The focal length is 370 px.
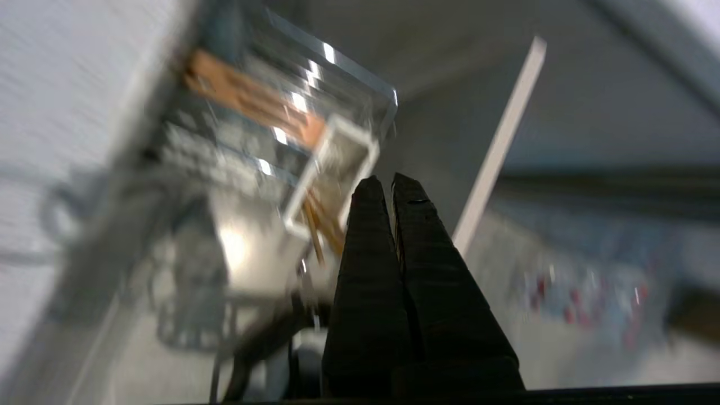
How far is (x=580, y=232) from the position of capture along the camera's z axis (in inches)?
30.78

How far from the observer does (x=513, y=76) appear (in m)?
0.405

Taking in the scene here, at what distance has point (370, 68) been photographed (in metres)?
0.611

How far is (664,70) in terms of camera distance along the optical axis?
354 mm
